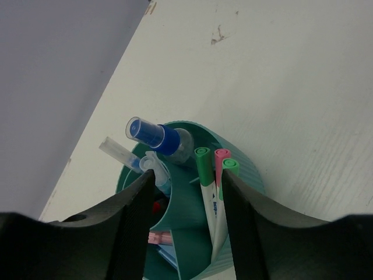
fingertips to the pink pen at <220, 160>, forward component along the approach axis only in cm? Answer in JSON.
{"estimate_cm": 1.8}

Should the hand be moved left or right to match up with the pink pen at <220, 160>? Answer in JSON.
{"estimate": "right"}

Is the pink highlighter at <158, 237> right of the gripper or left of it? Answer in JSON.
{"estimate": "left"}

